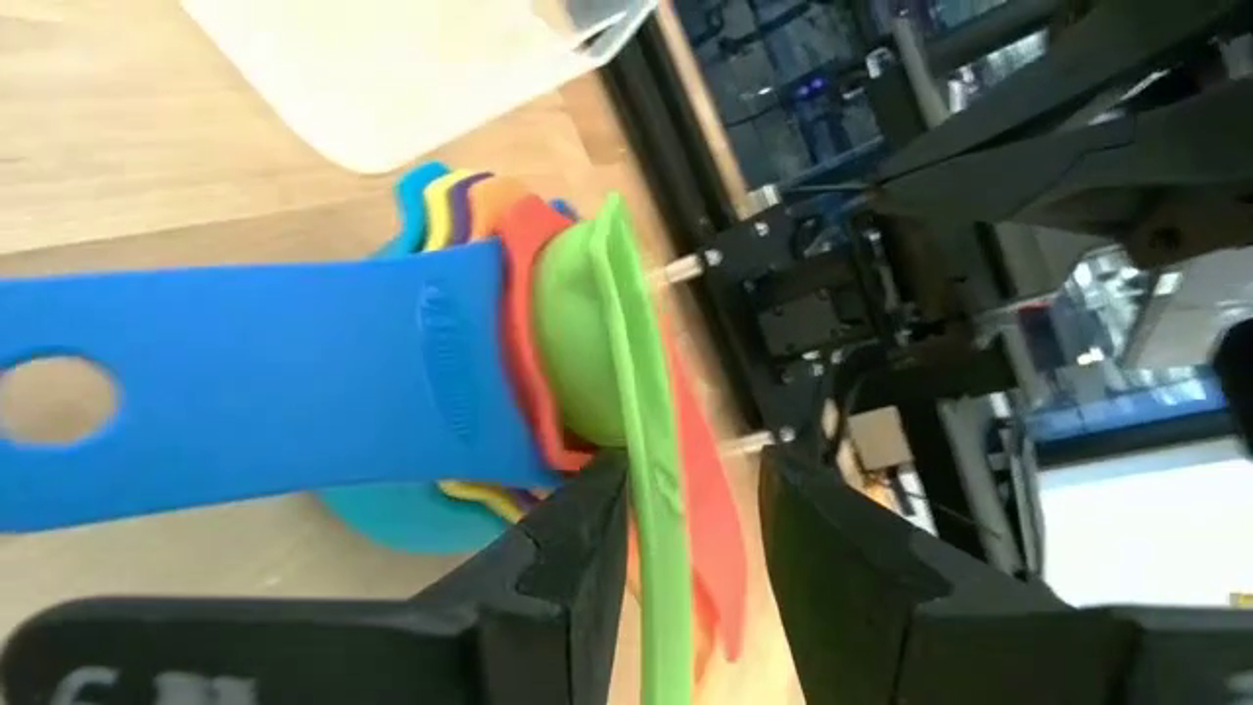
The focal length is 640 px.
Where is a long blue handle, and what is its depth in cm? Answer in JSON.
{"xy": [310, 378], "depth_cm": 9.0}
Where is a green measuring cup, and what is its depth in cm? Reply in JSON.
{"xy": [598, 333], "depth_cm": 11.7}
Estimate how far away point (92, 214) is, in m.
0.126
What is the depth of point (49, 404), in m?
0.112
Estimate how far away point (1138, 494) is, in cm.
251.7
